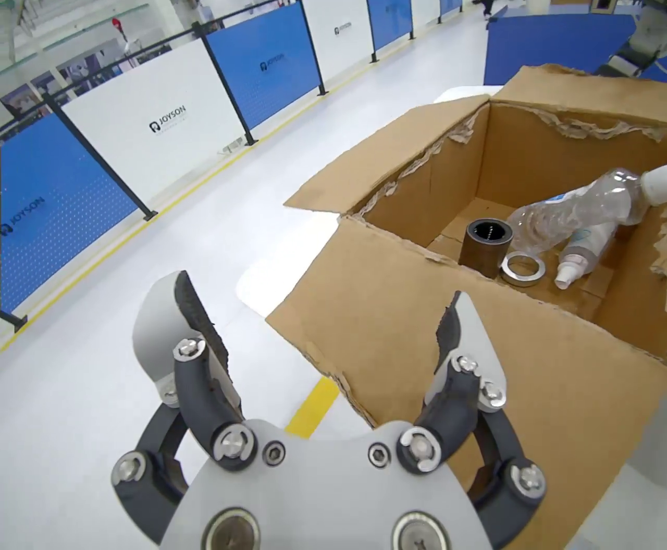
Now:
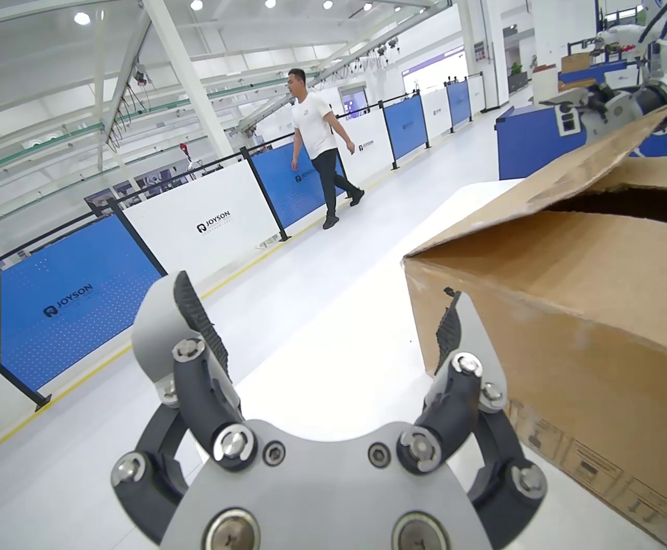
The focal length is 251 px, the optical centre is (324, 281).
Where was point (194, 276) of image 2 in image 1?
[152, 188]
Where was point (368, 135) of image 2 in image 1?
[345, 14]
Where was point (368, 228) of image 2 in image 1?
[343, 134]
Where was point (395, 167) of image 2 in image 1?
[374, 60]
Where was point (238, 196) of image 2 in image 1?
[194, 86]
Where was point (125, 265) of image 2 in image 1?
[74, 173]
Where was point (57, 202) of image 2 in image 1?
out of view
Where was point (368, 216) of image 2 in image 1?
[345, 119]
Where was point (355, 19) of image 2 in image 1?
out of view
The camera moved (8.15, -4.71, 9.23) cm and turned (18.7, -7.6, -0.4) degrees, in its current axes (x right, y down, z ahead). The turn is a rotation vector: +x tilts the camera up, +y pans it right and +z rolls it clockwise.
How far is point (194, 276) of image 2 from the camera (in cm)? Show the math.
Match in image 1: (152, 188)
Lens distortion: small
Corrected for the turn = (152, 188) rotated by (-18.7, 7.6, 0.4) degrees = (206, 276)
Parallax in x = 206 - 194 = 12 px
Pixels from centre = 206 - 324 = -118 px
Depth = (focal length * move right - pixels from centre * move ahead) / parallax = (251 * 8.15 - (-118) * 9.23) / 12 = (2045.65 - (-1089.14)) / 12 = 3134.79 / 12 = 261.2 cm
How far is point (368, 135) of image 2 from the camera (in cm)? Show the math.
Match in image 1: (345, 14)
Lens distortion: too large to triangulate
Depth by eye ~ 367.3 cm
